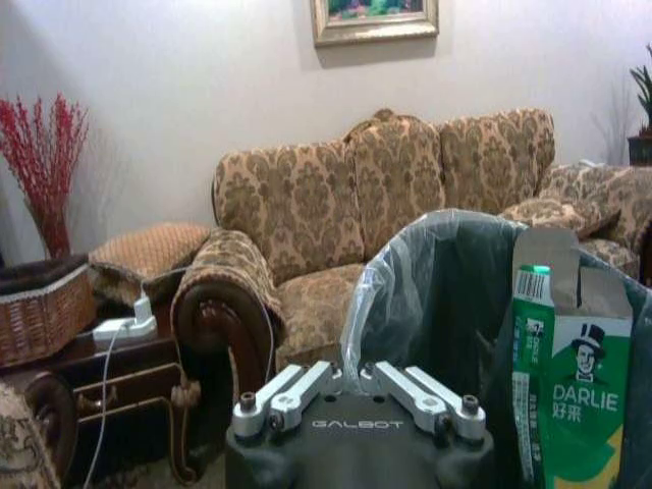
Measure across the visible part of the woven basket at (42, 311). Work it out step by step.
True size ≈ 35.0 cm
Endpoints: (35, 263), (50, 355)
Size in pixels = √((50 − 35)² + (355 − 263)²) = 93 px
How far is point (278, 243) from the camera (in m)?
1.70
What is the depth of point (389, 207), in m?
1.83
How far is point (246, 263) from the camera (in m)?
1.35
